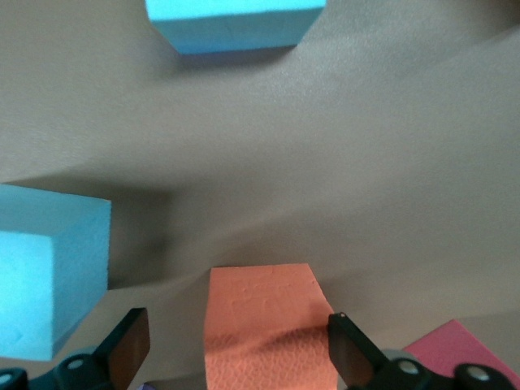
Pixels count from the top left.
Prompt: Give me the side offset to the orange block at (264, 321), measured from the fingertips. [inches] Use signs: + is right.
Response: 0.5

